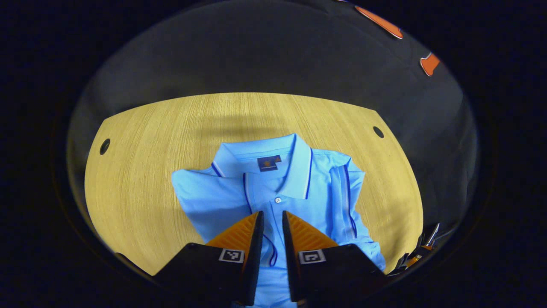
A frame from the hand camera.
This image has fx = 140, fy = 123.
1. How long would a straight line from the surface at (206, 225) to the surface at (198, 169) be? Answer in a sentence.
From the surface at (206, 225) to the surface at (198, 169) it is 10 centimetres.
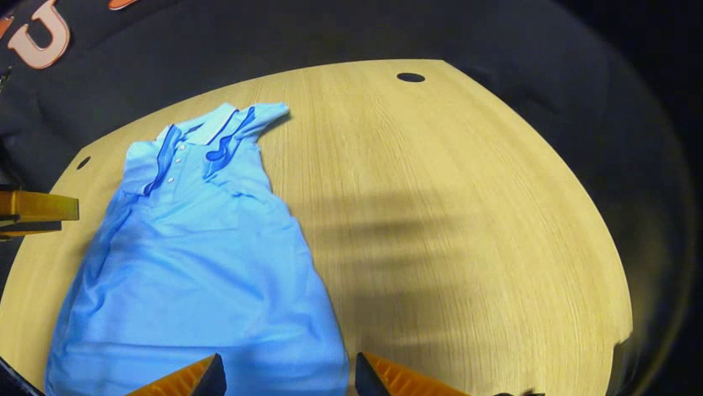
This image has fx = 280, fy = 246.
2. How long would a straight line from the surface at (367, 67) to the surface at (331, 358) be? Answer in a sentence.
From the surface at (367, 67) to the surface at (331, 358) it is 57 centimetres.
